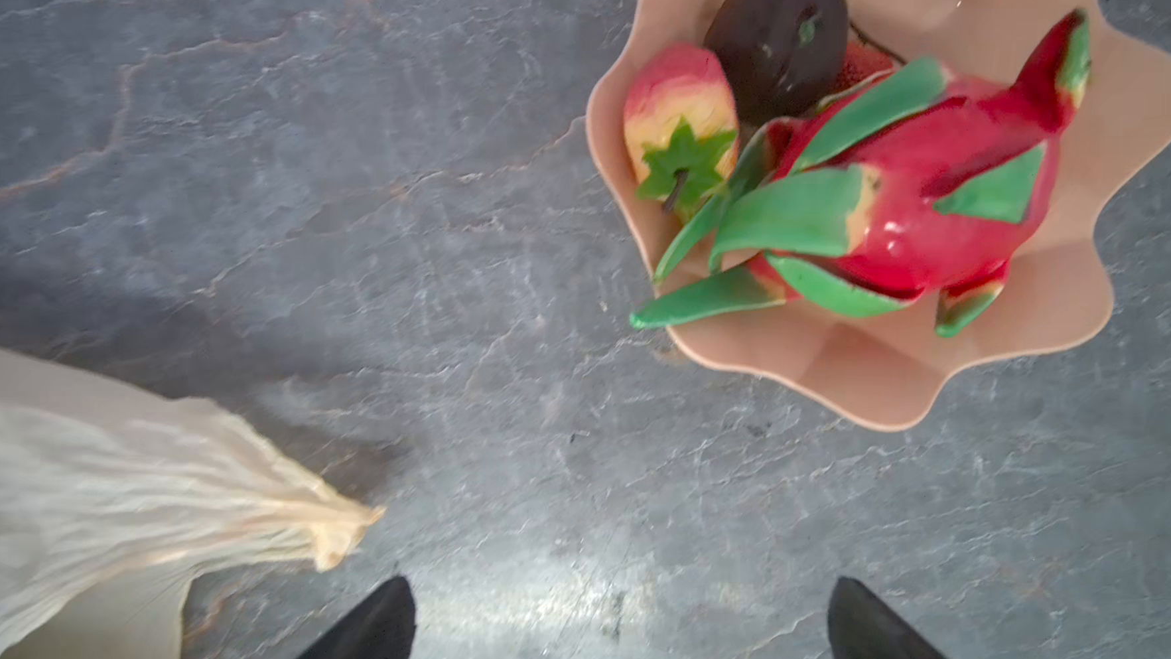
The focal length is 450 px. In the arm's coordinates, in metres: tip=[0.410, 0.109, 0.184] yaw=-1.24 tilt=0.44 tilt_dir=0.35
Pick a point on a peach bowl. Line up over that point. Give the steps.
Peach bowl: at (876, 368)
Where the gripper would land: (617, 432)
Offset right in the picture ≈ 0.124 m
Offset up in the picture ≈ 0.039 m
Picture right, in the arm's axes = (cos(yaw), sin(yaw)) = (cos(-1.24), sin(-1.24)) = (0.325, -0.946)
Picture up, in the arm's axes = (-sin(yaw), cos(yaw)) = (0.946, 0.325)
Move = offset right * picture right + offset up * picture up = 0.124 * (0.325, -0.946) + 0.039 * (0.946, 0.325) = (0.077, -0.105) m
Goal = tip + move = (0.410, 0.109) + (0.077, -0.105) = (0.487, 0.004) m
Length of the move = sqrt(0.077^2 + (-0.105)^2) = 0.130 m
Lined up before the move (within 0.02 m)? 0.130 >= 0.02, so no
